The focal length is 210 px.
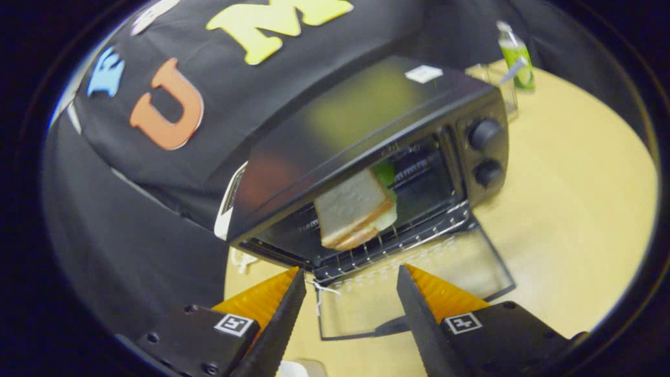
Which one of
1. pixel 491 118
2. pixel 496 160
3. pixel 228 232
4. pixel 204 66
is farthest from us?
pixel 204 66

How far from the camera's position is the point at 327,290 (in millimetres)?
297

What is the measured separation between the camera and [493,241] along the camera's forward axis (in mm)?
199

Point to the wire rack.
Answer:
(385, 244)

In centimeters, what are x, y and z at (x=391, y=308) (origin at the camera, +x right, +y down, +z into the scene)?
(7.2, 18.6, 22.7)

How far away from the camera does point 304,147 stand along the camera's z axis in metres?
0.214

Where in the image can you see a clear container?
(501, 83)

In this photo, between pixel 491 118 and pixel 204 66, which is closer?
pixel 491 118

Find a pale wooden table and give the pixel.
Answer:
(578,225)

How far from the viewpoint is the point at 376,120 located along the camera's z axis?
0.555 feet

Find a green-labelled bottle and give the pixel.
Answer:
[514, 53]

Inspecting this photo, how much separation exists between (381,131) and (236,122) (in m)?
0.524

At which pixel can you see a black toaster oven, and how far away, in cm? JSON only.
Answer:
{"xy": [378, 122], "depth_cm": 16.7}

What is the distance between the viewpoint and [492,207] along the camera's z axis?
0.227 metres

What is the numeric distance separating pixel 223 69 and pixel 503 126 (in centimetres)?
64.2

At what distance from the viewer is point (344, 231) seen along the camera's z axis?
0.741 feet

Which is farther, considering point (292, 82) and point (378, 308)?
point (292, 82)

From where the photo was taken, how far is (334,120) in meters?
0.215

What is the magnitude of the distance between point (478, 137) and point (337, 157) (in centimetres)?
12.3

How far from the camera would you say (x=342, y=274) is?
268 mm

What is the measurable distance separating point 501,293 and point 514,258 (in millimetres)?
53

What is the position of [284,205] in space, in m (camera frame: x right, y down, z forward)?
(-0.044, 0.016, 0.175)
